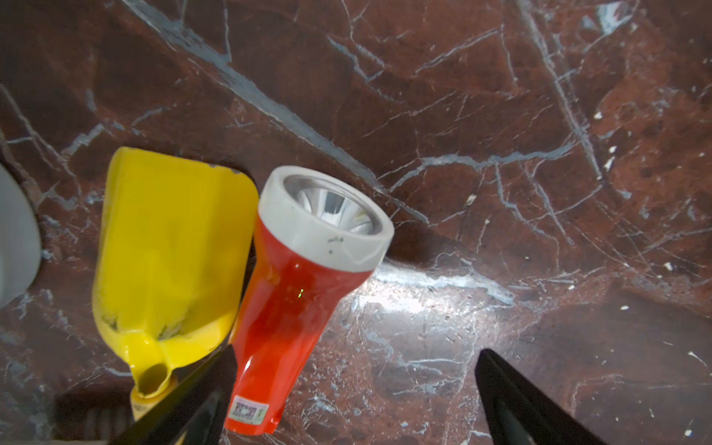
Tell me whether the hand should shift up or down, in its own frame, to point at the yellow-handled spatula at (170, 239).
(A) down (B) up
(B) up
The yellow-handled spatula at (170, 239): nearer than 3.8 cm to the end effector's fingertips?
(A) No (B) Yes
(A) No
